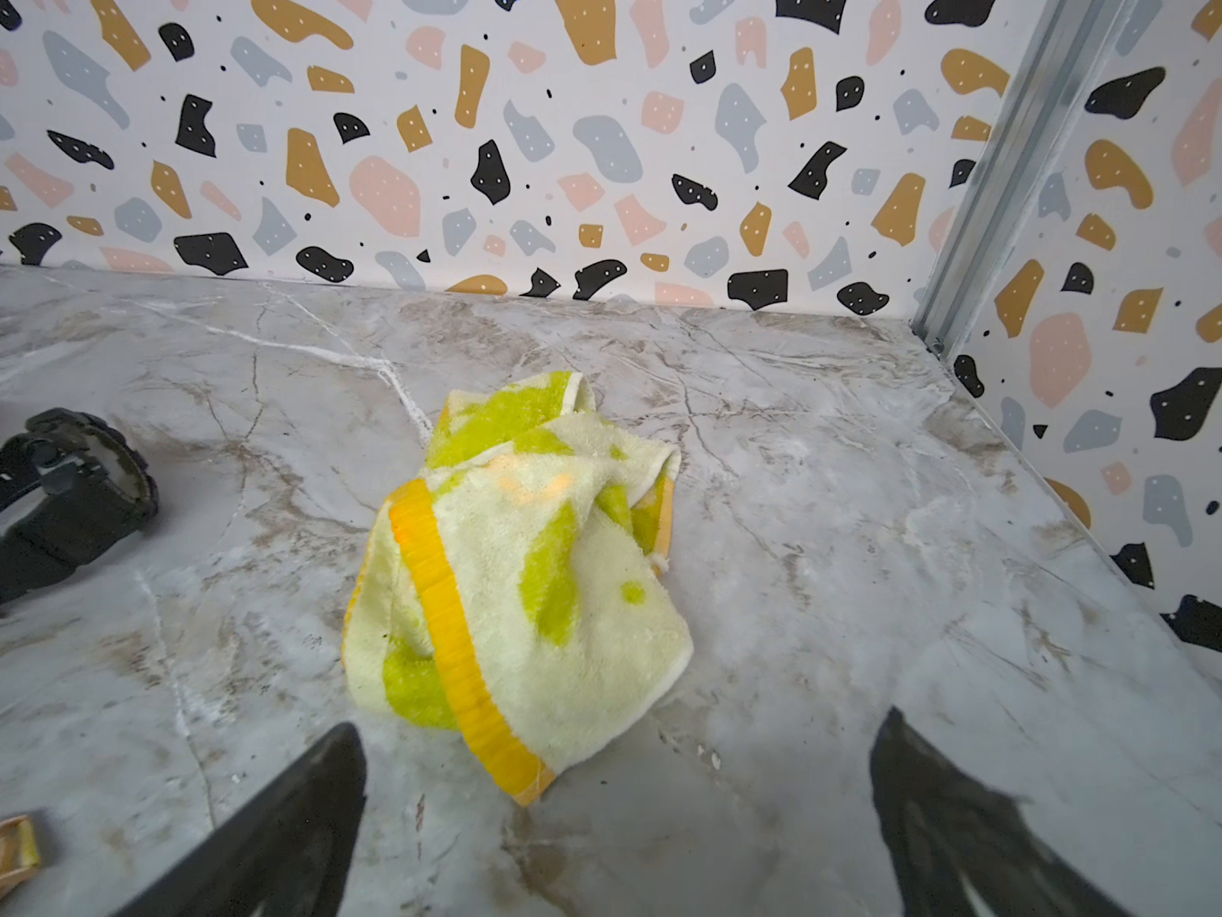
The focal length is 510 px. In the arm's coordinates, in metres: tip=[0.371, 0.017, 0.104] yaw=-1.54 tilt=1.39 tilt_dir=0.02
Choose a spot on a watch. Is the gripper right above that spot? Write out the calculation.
Watch: pixel (69, 456)
Spot straight below the gripper: (603, 906)
Offset right in the image ≈ -0.224 m
Offset up in the image ≈ 0.116 m
Image right, in the arm's axes = (cos(yaw), sin(yaw)) = (cos(-1.54), sin(-1.54)) = (0.031, -1.000)
Image up, in the arm's axes = (-sin(yaw), cos(yaw)) = (1.000, 0.031)
Move = offset right · image right + offset up · image up = -0.224 · (0.031, -1.000) + 0.116 · (1.000, 0.031) = (0.109, 0.228) m
New position = tip + move = (0.371, 0.017) + (0.109, 0.228) = (0.480, 0.245) m
Length of the move = √(0.109² + 0.228²) = 0.253 m
Lined up (within 0.02 m)? 0.253 ≥ 0.02, so no
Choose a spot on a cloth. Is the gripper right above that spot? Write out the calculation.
Cloth: pixel (512, 628)
Spot straight below the gripper: (603, 906)
Offset right in the image ≈ -0.033 m
Offset up in the image ≈ 0.053 m
Image right, in the arm's axes = (cos(yaw), sin(yaw)) = (cos(-1.54), sin(-1.54)) = (0.031, -1.000)
Image up, in the arm's axes = (-sin(yaw), cos(yaw)) = (1.000, 0.031)
Move = offset right · image right + offset up · image up = -0.033 · (0.031, -1.000) + 0.053 · (1.000, 0.031) = (0.052, 0.035) m
New position = tip + move = (0.371, 0.017) + (0.052, 0.035) = (0.423, 0.052) m
Length of the move = √(0.052² + 0.035²) = 0.063 m
Lined up (within 0.02 m)? 0.063 ≥ 0.02, so no
